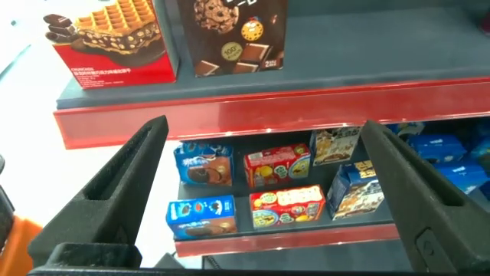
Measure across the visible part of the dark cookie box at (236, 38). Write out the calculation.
Actual span: about 8.6 cm
Endpoints: (186, 38), (284, 38)
Span in the image = 284 - 186 = 98 px
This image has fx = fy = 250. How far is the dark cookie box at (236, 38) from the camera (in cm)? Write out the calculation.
Depth = focal length * actual span / span in the image = 250 * 8.6 / 98 = 21.9 cm
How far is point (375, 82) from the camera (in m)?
0.236
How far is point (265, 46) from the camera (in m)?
0.228
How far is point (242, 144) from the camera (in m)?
0.613
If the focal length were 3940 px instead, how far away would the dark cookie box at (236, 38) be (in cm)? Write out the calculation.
Depth = focal length * actual span / span in the image = 3940 * 8.6 / 98 = 345.8 cm
